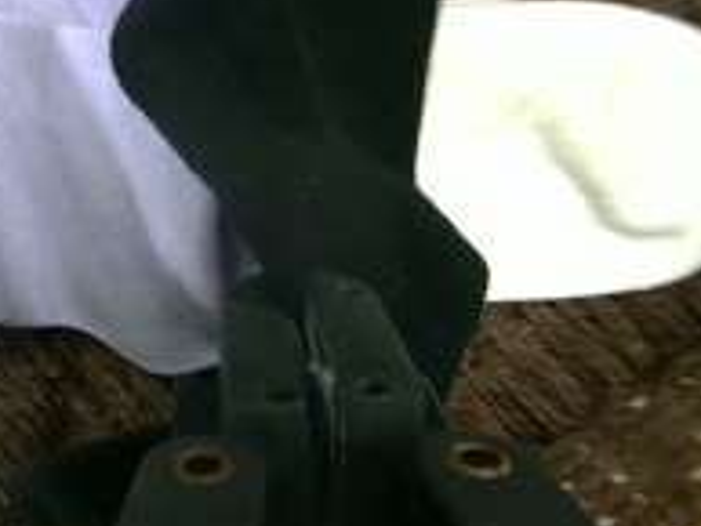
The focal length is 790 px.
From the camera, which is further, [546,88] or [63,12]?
[546,88]

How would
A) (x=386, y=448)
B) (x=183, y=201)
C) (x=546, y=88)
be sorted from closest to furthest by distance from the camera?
(x=386, y=448) → (x=183, y=201) → (x=546, y=88)

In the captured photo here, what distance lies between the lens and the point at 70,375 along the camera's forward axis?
22.0 centimetres

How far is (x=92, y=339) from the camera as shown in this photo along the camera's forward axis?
22.1cm

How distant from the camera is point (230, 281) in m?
0.175

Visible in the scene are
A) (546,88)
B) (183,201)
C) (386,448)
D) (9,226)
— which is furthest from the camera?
(546,88)

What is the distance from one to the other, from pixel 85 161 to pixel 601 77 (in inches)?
5.52

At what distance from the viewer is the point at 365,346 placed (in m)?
0.093

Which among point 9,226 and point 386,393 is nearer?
point 386,393

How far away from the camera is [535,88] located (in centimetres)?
22.7

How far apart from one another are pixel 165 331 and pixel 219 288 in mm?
23

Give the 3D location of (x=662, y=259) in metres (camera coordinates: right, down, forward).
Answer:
(0.086, -0.001, 0.239)

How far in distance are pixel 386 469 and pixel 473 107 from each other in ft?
0.519

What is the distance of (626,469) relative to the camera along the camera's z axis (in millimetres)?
212

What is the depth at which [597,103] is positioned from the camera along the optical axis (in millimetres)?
229

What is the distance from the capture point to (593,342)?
246 millimetres

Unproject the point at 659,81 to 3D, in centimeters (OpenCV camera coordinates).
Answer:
(8.2, -4.9, 23.1)

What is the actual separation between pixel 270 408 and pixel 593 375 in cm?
18.5

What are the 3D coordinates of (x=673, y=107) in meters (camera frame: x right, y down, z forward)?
(0.086, -0.042, 0.231)

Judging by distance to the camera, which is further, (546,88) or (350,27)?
(546,88)

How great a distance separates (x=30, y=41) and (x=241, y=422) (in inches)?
5.52

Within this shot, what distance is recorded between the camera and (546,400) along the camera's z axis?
0.247 m

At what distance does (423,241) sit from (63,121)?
9.0 cm
